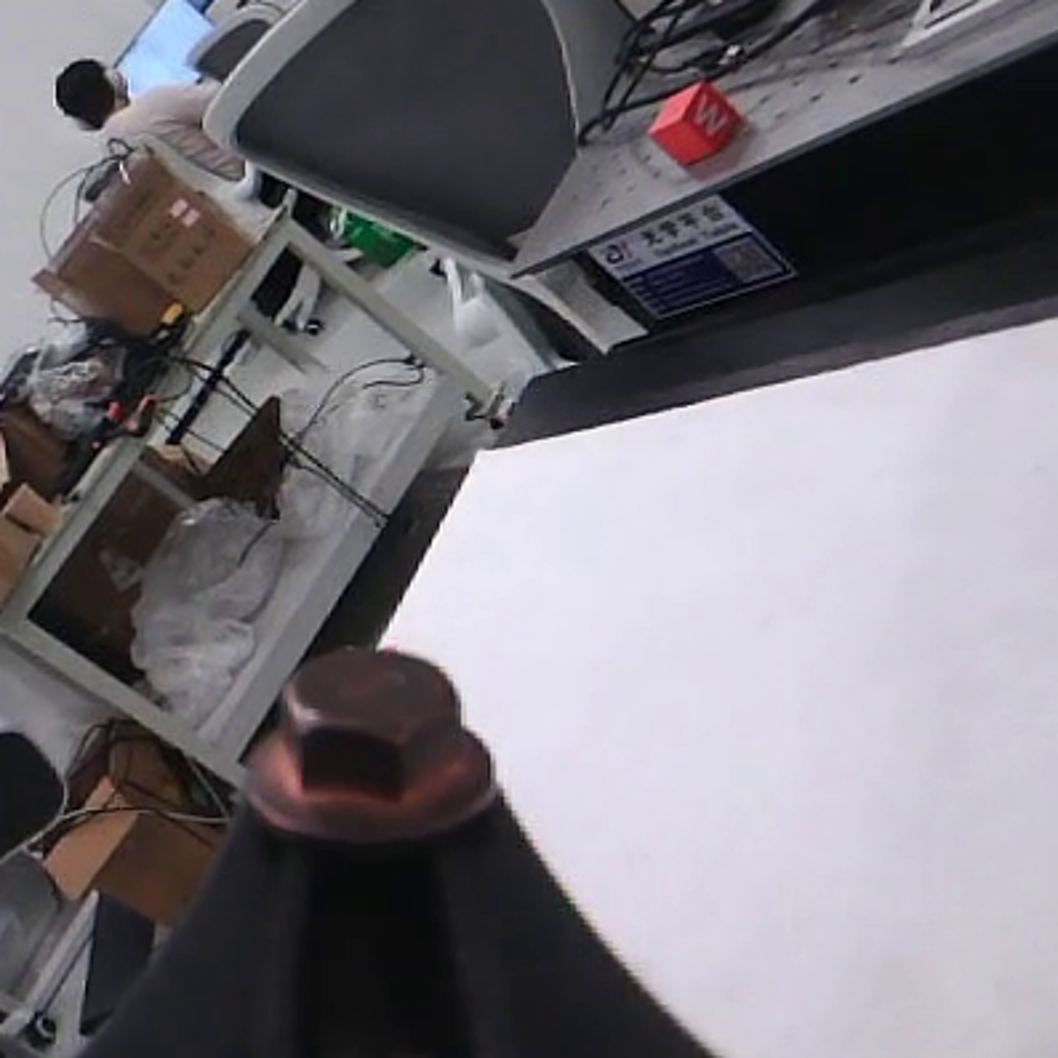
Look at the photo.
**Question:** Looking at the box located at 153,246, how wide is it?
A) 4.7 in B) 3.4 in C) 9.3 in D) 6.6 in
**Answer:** C) 9.3 in

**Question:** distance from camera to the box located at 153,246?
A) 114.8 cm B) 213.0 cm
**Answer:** B) 213.0 cm

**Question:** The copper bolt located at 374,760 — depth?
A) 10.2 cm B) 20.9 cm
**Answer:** A) 10.2 cm

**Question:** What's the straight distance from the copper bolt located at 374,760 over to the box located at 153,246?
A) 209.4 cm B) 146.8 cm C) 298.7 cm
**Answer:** A) 209.4 cm

